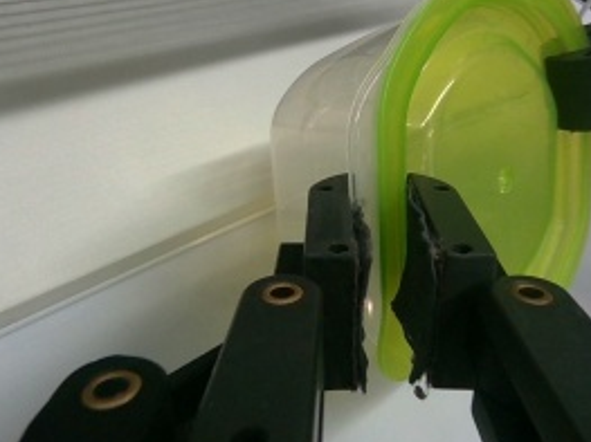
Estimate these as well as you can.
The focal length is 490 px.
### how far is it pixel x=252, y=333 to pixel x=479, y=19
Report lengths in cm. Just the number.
9.9

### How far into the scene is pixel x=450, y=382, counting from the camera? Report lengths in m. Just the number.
0.083

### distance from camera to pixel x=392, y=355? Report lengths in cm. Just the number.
10.4

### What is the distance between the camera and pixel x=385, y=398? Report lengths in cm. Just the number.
17.0

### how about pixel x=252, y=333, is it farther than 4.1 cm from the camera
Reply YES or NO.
YES.

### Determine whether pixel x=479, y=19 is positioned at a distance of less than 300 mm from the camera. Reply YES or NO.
YES.

